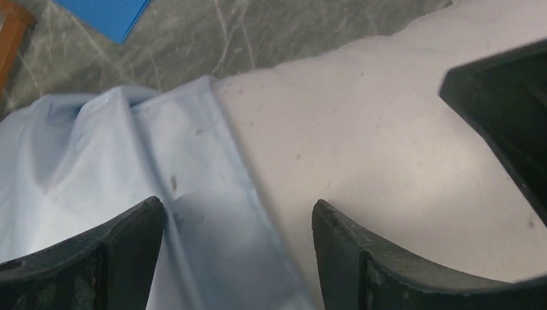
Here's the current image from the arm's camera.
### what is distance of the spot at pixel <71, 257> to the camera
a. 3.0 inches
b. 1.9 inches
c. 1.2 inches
a.

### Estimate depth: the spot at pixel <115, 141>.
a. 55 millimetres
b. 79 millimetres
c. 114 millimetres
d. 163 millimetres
d.

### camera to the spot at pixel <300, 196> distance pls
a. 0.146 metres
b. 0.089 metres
a.

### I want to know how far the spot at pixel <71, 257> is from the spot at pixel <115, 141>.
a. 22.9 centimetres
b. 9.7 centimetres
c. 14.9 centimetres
b.

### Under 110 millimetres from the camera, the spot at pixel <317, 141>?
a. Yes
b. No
b.

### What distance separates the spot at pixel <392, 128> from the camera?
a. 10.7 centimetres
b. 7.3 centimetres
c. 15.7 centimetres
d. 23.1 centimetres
c.

